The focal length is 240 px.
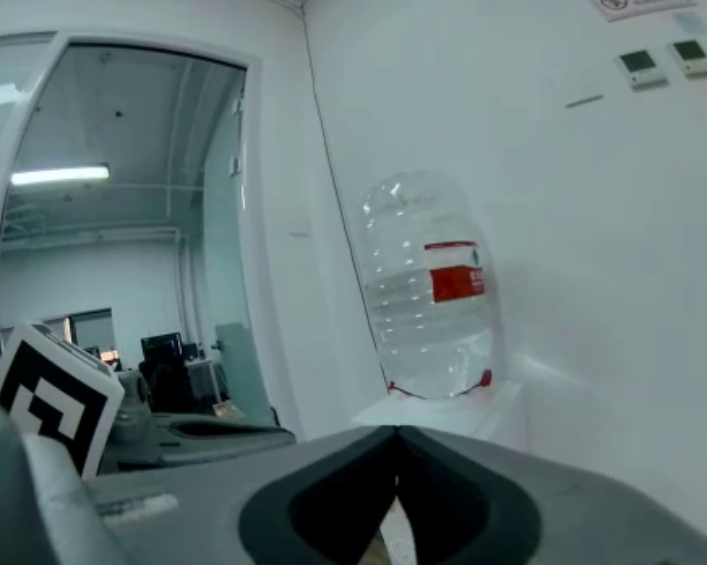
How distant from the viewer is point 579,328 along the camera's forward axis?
367 millimetres

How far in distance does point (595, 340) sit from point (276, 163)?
49.47 inches

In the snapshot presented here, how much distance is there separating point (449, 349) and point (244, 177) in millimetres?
1001

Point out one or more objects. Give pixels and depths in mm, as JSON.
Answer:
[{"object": "bottle", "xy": [433, 291], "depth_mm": 396}]

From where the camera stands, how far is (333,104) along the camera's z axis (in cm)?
95.4

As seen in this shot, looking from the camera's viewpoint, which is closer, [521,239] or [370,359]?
[521,239]

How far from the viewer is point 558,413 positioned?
38.8cm

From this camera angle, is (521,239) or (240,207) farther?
(240,207)

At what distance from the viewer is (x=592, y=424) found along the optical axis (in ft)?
1.065

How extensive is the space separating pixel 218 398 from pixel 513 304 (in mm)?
3881

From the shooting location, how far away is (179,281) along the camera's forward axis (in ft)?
11.852

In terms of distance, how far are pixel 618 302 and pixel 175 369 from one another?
3541 millimetres

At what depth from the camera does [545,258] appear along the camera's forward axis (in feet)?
1.384

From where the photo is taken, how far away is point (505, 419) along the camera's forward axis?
0.357m

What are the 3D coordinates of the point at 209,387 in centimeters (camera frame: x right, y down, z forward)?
(-220.5, 150.9, 333.5)

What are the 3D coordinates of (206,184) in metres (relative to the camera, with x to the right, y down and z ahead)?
(-1.066, -0.705, 1.641)

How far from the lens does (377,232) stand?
1.582 ft
